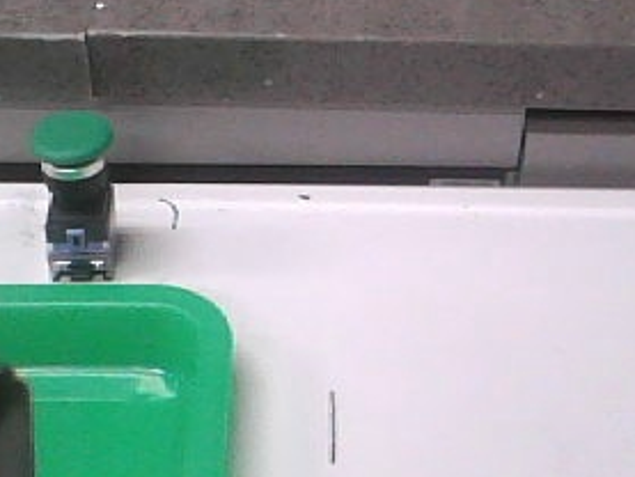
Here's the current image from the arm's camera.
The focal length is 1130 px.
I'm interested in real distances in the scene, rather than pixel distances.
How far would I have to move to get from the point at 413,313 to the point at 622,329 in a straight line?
The straight-line distance between the point at 413,313 and the point at 622,329 is 3.8 inches.

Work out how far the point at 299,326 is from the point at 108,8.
As the crow flies, the point at 299,326 to the point at 108,8 is 7.7 inches.

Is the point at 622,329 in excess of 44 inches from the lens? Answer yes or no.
no

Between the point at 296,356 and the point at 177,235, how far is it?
Measured in 3D, the distance from the point at 177,235 to the point at 296,356 is 4.1 inches.

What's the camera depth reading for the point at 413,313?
The point at 413,313 lies at roughly 21.3 inches from the camera.

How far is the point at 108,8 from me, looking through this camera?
The range from the camera to the point at 108,8 is 22.8 inches.

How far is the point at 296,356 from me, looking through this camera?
The depth of the point at 296,356 is 20.4 inches.

